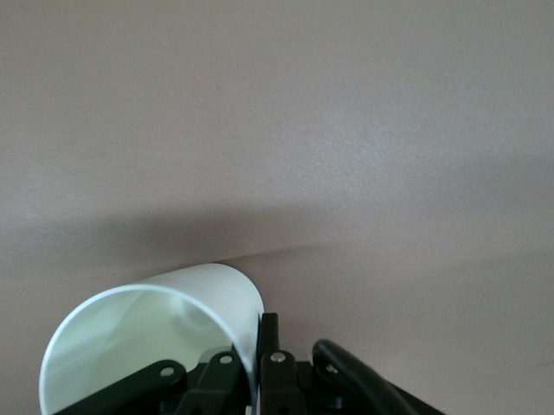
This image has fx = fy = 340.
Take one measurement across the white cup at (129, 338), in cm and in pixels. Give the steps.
Real span ~ 7.8 cm
Endpoints: (48, 343), (256, 332)
Apparent span = sqrt((256 - 48)**2 + (343 - 332)**2) = 208 px
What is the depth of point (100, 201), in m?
0.19
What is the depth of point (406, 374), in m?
0.19
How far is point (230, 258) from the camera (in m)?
0.19
